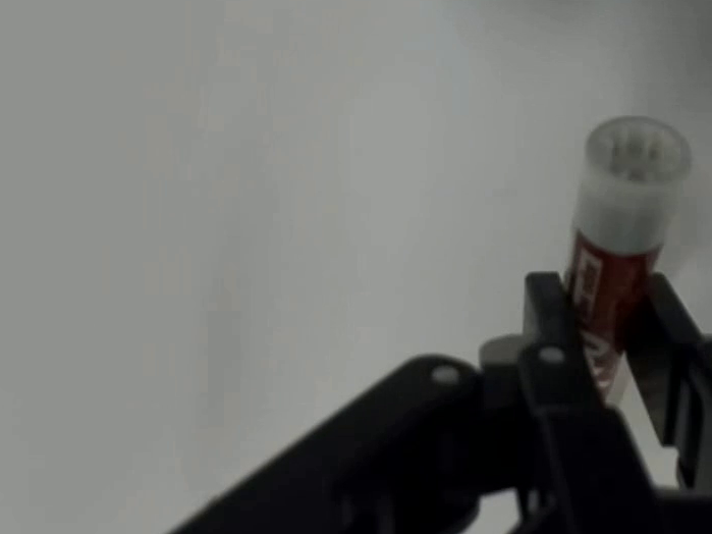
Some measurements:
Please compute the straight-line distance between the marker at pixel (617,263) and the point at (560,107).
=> I'd say 6.7 cm.
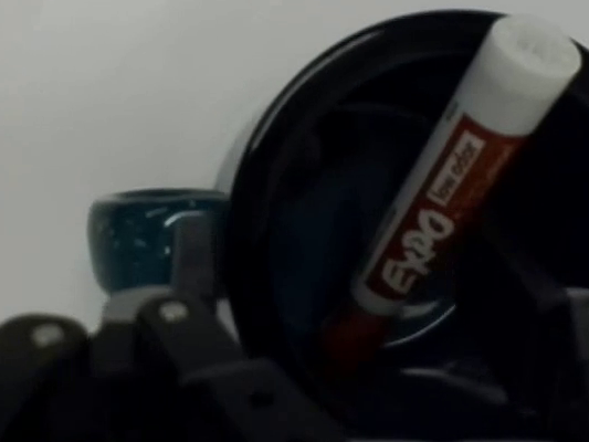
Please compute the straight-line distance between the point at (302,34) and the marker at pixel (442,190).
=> I'd say 9.9 cm.
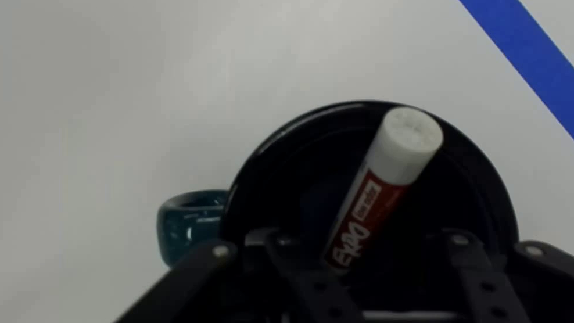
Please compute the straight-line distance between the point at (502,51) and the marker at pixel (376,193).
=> I'd say 13.7 cm.
